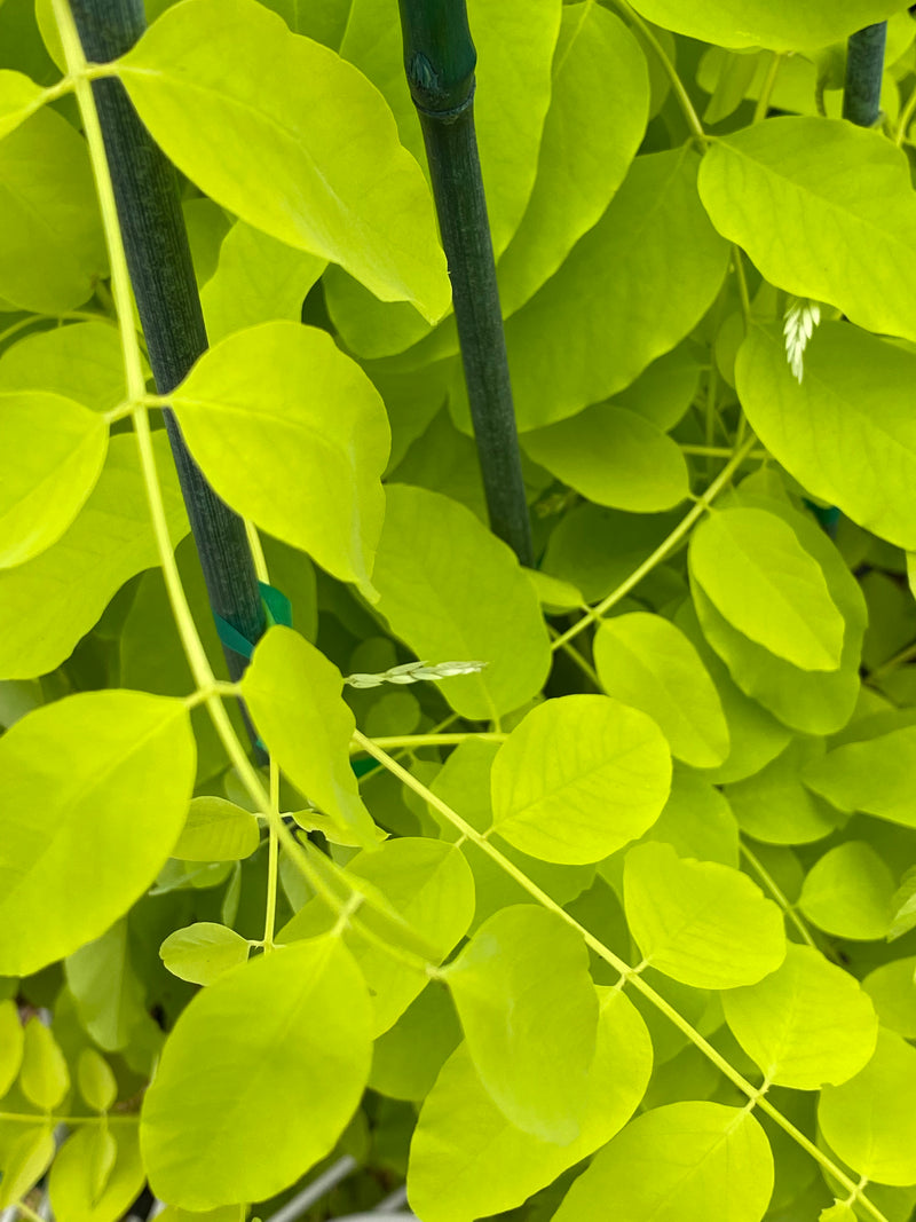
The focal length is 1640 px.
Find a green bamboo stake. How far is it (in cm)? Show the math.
Pixel: (865, 75)
Endpoints: (859, 126), (871, 25)
Apparent size = √((871 − 859)² + (126 − 25)²) = 102 px
Real size ≈ 2.2 cm
Depth = focal length × real size / apparent size = 1640 × 2.2 / 102 = 35.4 cm
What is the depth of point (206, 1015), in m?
0.24
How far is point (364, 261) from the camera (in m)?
0.26
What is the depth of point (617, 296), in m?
0.37
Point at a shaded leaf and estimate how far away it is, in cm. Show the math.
Pixel: (258, 1078)
Endpoints: (170, 1200), (346, 951)
Apparent size = √((346 − 170)² + (1200 − 951)²) = 305 px
Real size ≈ 4.5 cm
Depth = focal length × real size / apparent size = 1640 × 4.5 / 305 = 24.2 cm
